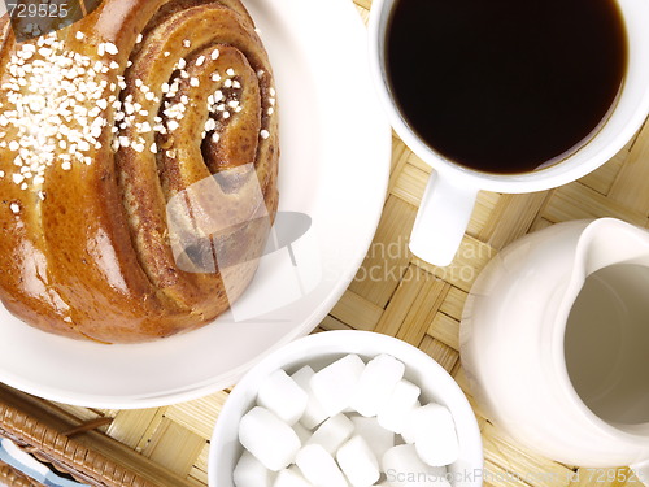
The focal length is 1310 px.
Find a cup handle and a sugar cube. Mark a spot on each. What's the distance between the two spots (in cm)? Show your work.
Cup handle: pixel (441, 220), depth: about 38.7 cm
Sugar cube: pixel (269, 438), depth: about 42.6 cm
Offset across the image: about 8.8 cm
Depth offset = 42.6 - 38.7 = 3.9 cm
Straight-line distance = sqrt(offset across the image^2 + depth offset^2) = sqrt(8.8^2 + 3.9^2) = 9.6 cm
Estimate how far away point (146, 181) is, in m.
0.42
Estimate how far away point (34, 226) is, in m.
0.42
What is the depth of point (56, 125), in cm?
41.8
